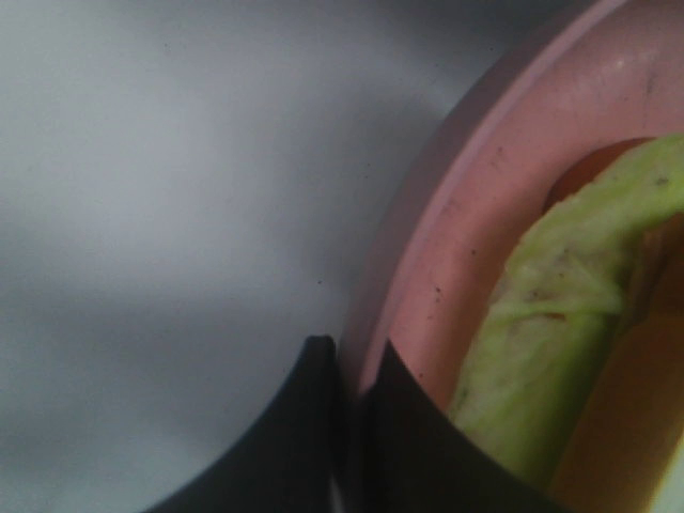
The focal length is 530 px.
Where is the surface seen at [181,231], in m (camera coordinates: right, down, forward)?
(-0.067, -0.002, 0.223)

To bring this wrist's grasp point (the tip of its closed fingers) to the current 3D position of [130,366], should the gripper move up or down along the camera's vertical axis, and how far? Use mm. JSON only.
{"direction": "down", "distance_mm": 24}

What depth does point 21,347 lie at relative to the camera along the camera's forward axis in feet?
0.66

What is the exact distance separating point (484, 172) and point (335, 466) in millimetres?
71

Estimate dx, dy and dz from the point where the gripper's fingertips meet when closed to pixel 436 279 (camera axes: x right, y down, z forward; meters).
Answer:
(0.022, -0.021, 0.005)

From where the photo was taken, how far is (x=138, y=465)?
0.795 ft

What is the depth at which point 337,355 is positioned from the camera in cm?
10.4

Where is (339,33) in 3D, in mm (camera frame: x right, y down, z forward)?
(-1, -90, 238)

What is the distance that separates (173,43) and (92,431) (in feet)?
0.53

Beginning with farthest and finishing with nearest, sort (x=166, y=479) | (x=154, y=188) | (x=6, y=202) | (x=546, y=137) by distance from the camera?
1. (x=166, y=479)
2. (x=154, y=188)
3. (x=6, y=202)
4. (x=546, y=137)

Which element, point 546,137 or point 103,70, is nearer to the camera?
point 546,137

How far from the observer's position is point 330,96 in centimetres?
24.4

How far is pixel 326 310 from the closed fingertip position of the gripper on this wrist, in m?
0.16

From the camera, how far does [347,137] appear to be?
0.834 feet

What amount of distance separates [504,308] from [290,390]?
0.189ft

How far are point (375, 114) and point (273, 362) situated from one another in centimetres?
13.2

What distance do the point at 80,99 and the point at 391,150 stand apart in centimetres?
14.2

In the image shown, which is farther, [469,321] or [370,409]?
[469,321]

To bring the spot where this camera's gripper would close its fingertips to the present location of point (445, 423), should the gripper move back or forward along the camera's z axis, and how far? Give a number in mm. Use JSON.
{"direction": "back", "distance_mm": 39}

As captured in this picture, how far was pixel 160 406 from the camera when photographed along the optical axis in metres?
0.24

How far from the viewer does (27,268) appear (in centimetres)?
19.6

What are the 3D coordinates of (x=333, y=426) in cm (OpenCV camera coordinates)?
(-0.1, 3.5, 9.9)

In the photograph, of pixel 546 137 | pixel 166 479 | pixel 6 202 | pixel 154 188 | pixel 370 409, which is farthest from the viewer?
pixel 166 479

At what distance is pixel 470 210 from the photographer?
4.88 inches

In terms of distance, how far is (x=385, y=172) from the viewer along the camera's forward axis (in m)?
0.27

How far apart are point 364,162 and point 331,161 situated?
1.9cm
